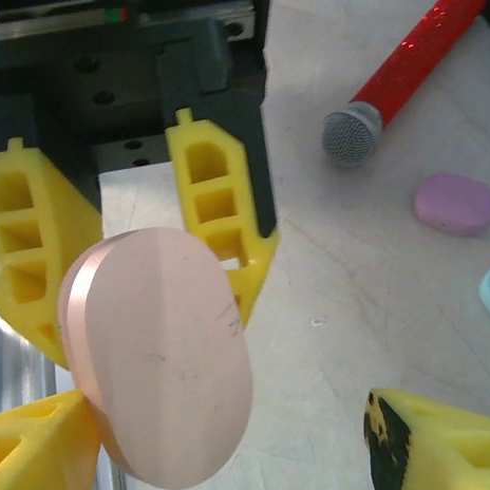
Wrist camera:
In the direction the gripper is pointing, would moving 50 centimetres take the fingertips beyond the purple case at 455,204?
Yes
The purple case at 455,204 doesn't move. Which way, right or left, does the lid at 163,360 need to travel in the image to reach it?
Right
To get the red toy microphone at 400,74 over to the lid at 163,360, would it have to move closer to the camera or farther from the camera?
Closer
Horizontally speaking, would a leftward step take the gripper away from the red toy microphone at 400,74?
Yes
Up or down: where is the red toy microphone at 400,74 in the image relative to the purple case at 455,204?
Up
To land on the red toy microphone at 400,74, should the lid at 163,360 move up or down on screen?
Up
